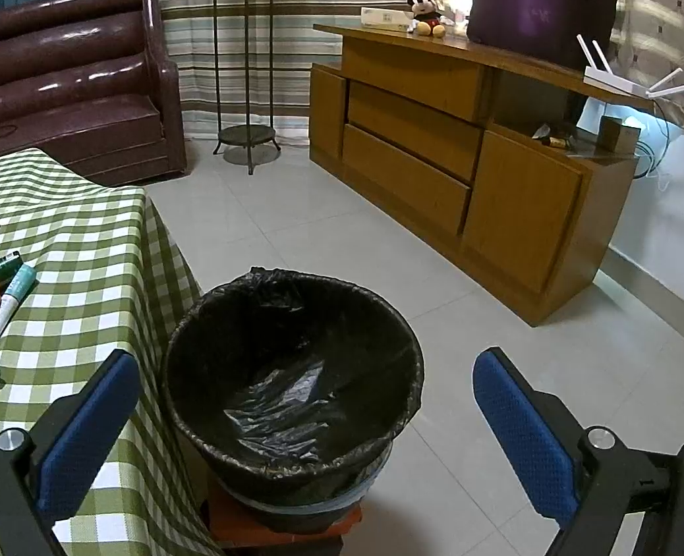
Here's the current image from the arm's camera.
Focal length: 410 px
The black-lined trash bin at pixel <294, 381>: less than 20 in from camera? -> Yes.
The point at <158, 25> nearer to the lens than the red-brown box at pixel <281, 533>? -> No.
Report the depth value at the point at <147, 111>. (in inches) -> About 59.0 in.
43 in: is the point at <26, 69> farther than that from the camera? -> Yes.
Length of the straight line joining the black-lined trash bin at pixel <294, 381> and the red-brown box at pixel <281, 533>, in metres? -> About 0.191 m.
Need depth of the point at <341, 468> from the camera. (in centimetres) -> About 24.7 cm.
